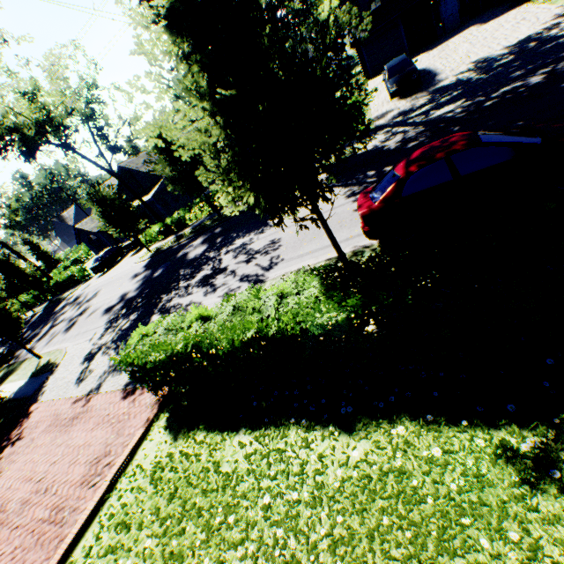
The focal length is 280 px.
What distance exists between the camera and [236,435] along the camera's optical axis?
203 inches

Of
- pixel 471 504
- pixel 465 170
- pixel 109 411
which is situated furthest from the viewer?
pixel 109 411

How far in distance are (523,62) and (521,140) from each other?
1123 centimetres

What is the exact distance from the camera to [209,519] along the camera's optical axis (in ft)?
13.3

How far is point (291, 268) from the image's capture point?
9.31 metres

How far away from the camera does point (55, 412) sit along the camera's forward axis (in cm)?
1012

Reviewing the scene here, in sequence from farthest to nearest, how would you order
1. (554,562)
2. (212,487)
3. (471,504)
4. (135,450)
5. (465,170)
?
(135,450), (465,170), (212,487), (471,504), (554,562)

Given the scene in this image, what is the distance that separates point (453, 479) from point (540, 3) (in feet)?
85.7

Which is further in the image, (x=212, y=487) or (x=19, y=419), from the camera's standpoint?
(x=19, y=419)

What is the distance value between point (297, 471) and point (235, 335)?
2.29 meters

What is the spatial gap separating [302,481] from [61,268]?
2209 inches

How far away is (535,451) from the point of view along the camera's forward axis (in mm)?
2986

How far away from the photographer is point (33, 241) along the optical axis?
58.5 m

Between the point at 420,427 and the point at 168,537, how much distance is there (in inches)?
155

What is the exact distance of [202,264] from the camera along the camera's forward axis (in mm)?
14406

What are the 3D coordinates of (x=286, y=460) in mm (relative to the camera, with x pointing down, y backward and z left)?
(2655, -4195, -72)

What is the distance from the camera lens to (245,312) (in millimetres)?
5609

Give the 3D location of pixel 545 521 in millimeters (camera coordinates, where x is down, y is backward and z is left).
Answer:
(2159, -2545, -2374)

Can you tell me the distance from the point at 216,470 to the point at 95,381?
27.0 ft

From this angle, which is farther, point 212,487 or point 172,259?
point 172,259

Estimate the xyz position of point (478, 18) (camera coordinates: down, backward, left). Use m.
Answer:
(-20.06, -21.44, -14.97)

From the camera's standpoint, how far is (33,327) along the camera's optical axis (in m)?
26.6

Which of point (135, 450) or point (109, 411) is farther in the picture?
point (109, 411)
